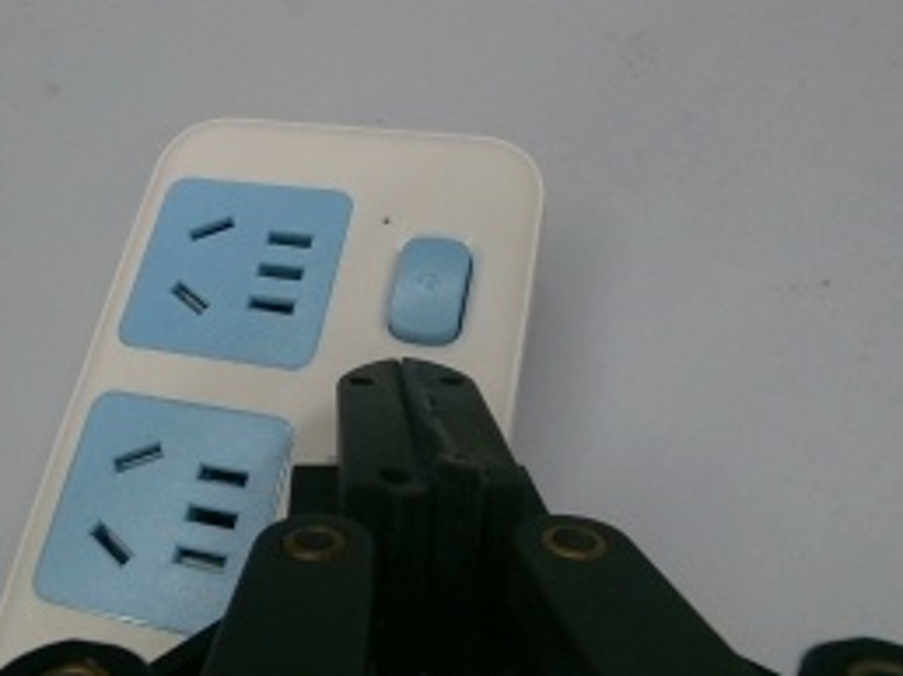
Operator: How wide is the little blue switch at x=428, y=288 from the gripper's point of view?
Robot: ~0.012 metres
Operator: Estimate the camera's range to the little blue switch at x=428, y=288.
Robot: ~0.122 metres
